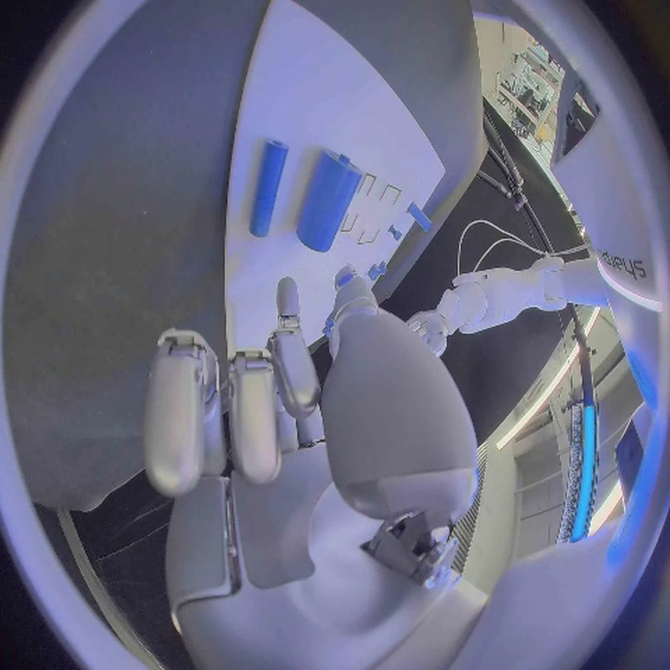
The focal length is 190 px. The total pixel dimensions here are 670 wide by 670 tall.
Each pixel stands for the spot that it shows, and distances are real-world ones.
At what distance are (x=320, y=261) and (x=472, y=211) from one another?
2.385 feet

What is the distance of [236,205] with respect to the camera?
0.10 m

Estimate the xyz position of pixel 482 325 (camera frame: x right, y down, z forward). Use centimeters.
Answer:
(34.3, -1.6, 34.0)

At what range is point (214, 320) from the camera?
0.526 feet

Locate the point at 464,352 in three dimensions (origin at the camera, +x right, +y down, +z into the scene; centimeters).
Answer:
(71.8, 7.5, 84.9)

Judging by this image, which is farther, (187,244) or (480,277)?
(480,277)

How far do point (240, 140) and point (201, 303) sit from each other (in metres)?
0.11

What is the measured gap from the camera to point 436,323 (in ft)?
1.17

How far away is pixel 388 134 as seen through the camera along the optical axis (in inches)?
5.30

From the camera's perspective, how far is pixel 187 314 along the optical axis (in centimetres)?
13.0

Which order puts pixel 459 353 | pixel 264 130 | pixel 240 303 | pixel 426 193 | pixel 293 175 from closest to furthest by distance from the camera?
pixel 264 130, pixel 293 175, pixel 240 303, pixel 426 193, pixel 459 353

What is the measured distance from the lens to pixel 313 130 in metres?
0.10

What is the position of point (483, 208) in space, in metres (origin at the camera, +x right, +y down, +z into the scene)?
(0.597, -0.389, 0.519)

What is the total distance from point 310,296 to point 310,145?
0.567 ft

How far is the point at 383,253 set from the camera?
345 mm

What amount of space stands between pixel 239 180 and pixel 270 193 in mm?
20

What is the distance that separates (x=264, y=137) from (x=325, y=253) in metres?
0.14

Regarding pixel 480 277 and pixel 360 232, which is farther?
pixel 480 277

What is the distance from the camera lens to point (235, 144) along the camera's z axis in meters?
0.07

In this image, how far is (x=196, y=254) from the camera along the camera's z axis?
0.10 meters

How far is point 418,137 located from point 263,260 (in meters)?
0.21

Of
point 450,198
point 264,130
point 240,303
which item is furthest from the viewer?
point 450,198

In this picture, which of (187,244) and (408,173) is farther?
(408,173)
